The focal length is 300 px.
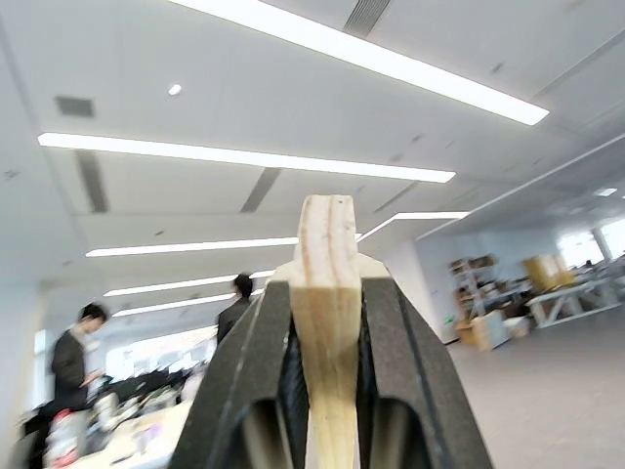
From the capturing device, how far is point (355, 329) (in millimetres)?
65

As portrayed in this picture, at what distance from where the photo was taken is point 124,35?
1.443 meters

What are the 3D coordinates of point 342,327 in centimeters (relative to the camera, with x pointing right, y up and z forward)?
(0.4, -1.7, 6.5)

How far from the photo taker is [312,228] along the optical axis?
0.075 metres

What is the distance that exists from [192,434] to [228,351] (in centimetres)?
1.4

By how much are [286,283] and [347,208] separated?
0.027 meters

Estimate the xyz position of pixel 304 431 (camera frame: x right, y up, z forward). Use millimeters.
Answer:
(-5, -44, 71)

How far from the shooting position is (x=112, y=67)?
5.135 feet

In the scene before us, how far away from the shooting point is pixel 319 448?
93 mm

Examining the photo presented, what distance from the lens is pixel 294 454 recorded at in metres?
0.061

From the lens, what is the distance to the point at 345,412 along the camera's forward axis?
79 millimetres

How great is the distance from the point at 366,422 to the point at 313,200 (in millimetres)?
56

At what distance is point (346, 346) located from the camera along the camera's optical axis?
0.067 meters

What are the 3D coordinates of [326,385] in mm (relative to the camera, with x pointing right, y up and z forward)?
(0, -34, 73)

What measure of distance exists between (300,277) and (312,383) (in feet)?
0.096

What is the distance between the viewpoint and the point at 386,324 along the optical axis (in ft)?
0.204
